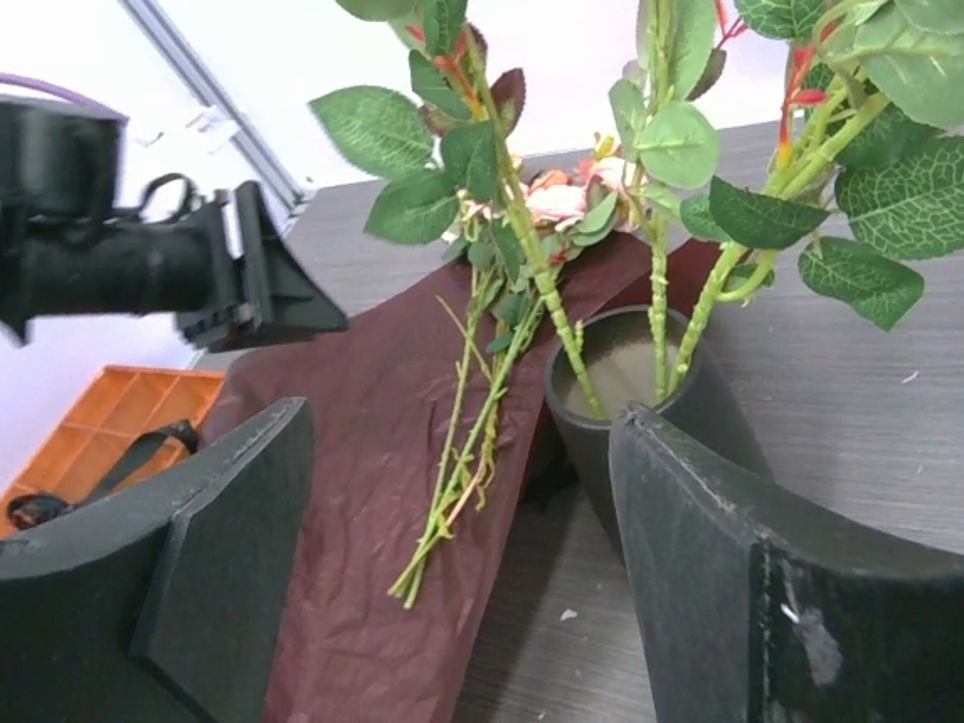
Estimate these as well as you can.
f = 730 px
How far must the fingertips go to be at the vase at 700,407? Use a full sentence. From the end effector fingertips to the vase at 700,407 it is 172 mm.
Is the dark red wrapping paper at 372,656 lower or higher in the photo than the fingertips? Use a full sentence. The dark red wrapping paper at 372,656 is lower in the photo.
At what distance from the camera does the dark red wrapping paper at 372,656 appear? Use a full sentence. In this image, the depth of the dark red wrapping paper is roughly 517 mm.
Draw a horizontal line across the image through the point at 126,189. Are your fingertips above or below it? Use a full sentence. In the image, the fingertips are below the point at 126,189.
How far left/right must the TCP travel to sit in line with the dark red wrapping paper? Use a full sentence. The horizontal offset in the image from the tool tip to the dark red wrapping paper is 67 mm left.
